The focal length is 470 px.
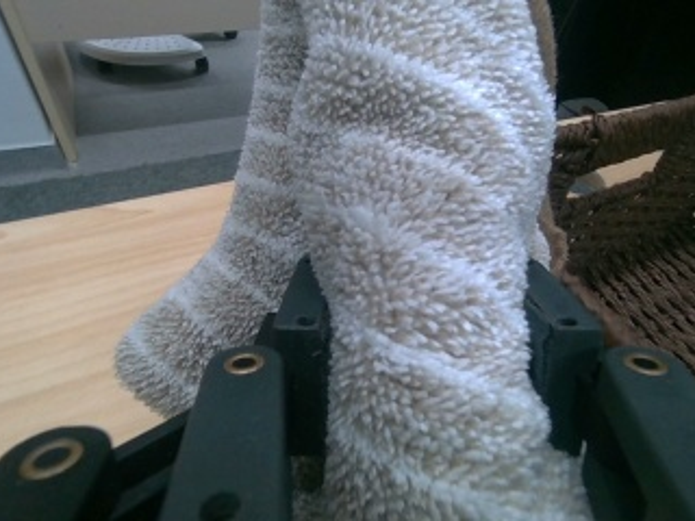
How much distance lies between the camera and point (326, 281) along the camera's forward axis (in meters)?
0.085

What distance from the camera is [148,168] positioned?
4.290ft

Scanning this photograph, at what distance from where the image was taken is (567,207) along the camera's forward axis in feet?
0.795

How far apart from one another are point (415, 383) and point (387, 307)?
13mm

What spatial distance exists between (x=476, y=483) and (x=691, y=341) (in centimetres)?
26.2

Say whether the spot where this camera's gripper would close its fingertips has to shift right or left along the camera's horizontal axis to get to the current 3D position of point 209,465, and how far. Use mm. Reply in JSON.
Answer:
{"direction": "left", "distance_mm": 30}

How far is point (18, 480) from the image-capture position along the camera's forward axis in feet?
0.179

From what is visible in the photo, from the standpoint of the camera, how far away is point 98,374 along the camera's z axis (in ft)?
0.780

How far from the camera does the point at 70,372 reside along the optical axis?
23.8 cm

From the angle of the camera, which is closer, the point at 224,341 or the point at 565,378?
the point at 565,378

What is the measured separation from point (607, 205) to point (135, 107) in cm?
158.0

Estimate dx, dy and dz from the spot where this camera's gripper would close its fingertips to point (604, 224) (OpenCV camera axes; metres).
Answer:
(0.140, -0.029, 0.163)

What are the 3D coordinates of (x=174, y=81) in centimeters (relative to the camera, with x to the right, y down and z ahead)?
(-60.5, -62.9, 167.2)

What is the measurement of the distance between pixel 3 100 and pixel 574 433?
4.808ft

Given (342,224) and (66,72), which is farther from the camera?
(66,72)

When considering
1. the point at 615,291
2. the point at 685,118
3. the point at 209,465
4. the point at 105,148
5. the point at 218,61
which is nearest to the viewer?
the point at 209,465

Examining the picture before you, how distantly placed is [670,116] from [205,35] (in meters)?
2.076

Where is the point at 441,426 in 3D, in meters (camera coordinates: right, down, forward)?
(0.014, 0.025, 0.071)

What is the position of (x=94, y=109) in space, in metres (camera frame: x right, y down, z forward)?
(-0.794, -0.474, 1.503)

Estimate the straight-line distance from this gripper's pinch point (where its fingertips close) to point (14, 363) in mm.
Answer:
224

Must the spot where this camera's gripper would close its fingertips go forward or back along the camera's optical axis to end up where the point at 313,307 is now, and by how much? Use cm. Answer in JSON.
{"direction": "back", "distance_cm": 3.1}

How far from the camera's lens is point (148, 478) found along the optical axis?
6.8cm

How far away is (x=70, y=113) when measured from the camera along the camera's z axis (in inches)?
55.76

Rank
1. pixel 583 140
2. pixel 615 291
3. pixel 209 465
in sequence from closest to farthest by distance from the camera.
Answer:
pixel 209 465 → pixel 583 140 → pixel 615 291

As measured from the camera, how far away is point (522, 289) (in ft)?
0.270

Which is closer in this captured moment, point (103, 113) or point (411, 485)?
point (411, 485)

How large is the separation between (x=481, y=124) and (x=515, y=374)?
0.138 ft
